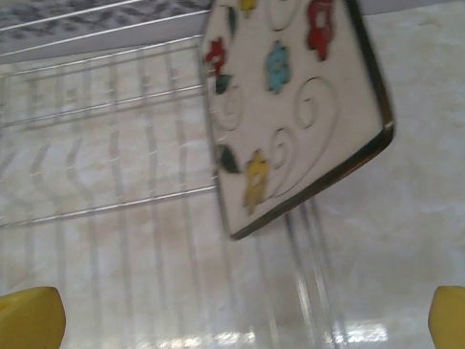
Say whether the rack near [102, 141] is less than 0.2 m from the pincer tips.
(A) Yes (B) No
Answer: B
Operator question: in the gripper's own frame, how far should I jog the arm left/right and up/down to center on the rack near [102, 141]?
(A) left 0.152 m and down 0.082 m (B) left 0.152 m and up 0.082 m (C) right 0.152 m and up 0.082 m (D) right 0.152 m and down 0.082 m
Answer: A
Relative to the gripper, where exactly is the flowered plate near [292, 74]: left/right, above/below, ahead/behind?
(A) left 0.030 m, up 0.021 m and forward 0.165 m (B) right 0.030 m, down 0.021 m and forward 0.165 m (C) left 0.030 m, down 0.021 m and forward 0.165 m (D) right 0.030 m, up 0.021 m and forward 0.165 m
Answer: D
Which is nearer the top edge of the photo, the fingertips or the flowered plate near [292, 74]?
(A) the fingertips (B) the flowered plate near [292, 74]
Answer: B
